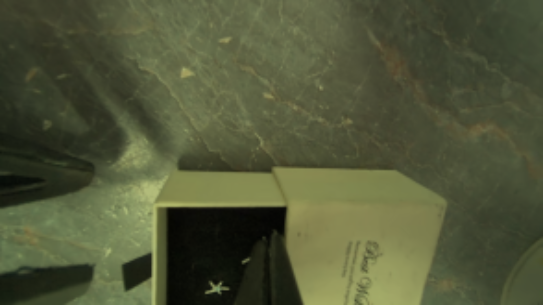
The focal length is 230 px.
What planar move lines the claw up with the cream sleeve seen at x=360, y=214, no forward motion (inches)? Needs 1.6 inches to the right and 0.5 inches up to point at the cream sleeve seen at x=360, y=214.
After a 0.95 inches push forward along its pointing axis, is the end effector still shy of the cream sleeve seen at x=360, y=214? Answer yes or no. No.
